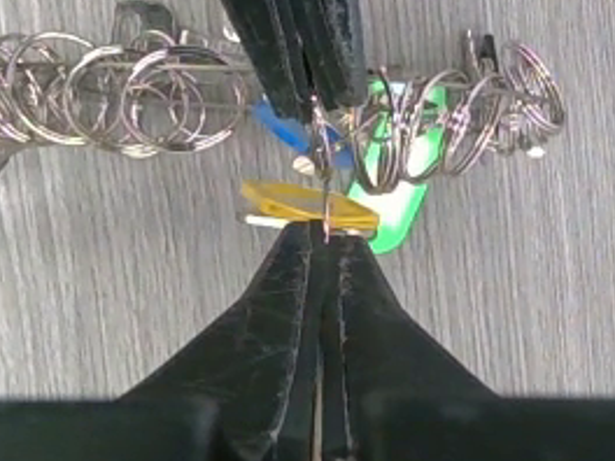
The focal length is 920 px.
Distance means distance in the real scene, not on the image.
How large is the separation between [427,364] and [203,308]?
0.21 metres

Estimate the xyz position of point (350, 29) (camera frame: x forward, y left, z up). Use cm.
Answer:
(13.2, -0.6, 3.0)

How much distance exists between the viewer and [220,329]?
0.331 feet

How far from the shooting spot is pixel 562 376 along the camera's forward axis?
325 mm

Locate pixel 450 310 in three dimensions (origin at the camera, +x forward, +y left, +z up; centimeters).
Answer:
(31.3, -4.9, -2.7)

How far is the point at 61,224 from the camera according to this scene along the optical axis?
0.932ft

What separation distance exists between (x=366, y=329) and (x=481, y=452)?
0.216 ft

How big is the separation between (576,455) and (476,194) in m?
0.28

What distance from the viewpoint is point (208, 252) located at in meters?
0.29

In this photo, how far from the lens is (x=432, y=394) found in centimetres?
8.2

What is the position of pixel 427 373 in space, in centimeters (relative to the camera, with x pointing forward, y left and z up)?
(8.7, -1.1, -1.3)

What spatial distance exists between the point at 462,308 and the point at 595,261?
52 millimetres

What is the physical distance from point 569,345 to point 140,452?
12.08 inches

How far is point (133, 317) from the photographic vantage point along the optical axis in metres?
0.29

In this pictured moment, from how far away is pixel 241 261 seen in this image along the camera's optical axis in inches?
11.68

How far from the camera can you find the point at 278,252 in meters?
0.13

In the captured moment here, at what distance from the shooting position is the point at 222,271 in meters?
0.30

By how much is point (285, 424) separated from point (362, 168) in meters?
0.09
